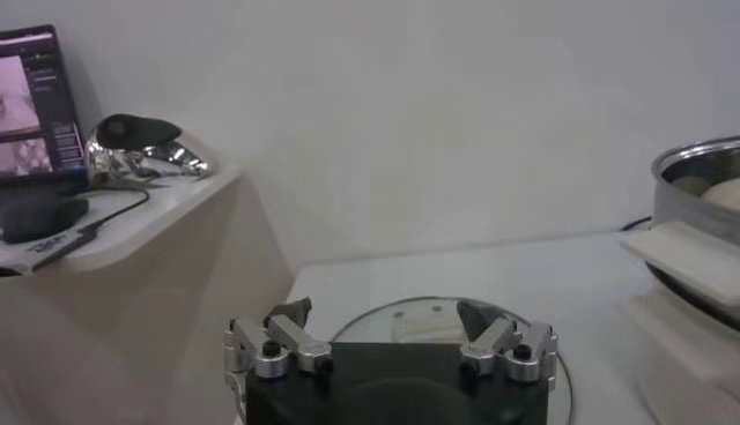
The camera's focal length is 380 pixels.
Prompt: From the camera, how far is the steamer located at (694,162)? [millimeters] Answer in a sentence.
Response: Measured from the camera, the steamer located at (694,162) is 343 mm away.

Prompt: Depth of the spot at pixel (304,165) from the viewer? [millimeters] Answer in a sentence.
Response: Along the camera's viewing axis, the spot at pixel (304,165) is 656 mm out.

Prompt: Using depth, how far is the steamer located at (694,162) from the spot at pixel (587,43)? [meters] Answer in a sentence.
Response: The distance of the steamer located at (694,162) from the spot at pixel (587,43) is about 0.305 m.

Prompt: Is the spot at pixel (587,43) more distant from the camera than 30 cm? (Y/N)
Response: Y

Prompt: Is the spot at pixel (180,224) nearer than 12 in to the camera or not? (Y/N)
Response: N

